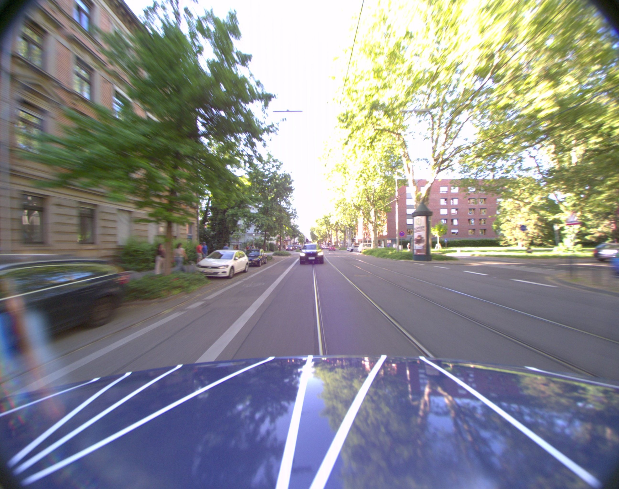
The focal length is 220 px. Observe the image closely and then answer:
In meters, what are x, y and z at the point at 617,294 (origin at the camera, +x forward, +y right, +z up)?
(6.60, 9.32, -1.43)

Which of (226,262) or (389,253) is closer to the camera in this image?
(226,262)

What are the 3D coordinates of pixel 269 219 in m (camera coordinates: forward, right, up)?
(22.06, -4.24, 2.81)

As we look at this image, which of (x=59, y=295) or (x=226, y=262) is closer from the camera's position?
(x=59, y=295)

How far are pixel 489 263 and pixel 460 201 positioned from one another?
5755 centimetres

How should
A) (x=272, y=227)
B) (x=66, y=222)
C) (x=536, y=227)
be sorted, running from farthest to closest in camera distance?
1. (x=536, y=227)
2. (x=272, y=227)
3. (x=66, y=222)

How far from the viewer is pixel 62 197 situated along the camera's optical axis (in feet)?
31.1

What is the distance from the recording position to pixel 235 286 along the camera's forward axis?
31.9 feet

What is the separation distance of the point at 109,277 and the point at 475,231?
79.7 meters

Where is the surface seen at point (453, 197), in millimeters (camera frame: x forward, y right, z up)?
(63458, 41555, 14413)

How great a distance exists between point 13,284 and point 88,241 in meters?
10.7

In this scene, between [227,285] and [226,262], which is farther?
[226,262]

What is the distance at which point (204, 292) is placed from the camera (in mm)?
8444

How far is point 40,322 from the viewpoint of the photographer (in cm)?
347

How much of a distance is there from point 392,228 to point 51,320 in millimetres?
66810

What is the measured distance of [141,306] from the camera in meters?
6.22

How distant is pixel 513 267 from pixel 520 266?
0.63 m

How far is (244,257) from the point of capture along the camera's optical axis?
13.7m

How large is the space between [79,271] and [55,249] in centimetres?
788

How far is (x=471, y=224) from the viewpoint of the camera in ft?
210

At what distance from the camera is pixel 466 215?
209 feet

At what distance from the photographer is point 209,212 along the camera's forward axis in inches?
1162

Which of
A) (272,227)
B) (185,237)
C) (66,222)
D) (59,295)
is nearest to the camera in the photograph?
(59,295)
